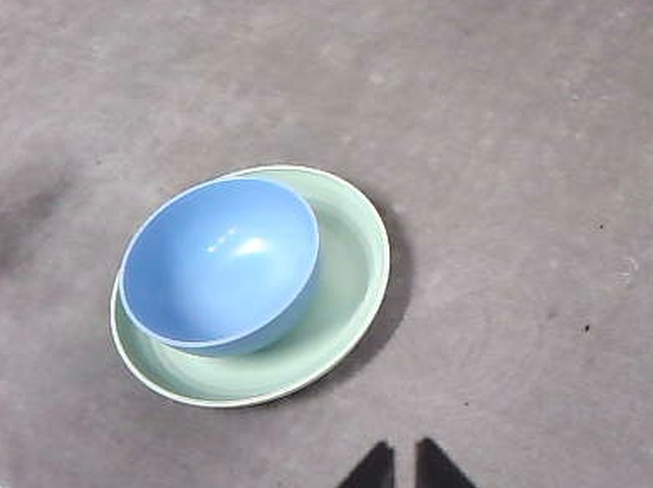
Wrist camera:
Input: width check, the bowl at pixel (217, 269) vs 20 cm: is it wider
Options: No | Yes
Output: No
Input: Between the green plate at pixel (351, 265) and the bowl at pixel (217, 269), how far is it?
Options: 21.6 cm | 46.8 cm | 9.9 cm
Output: 9.9 cm
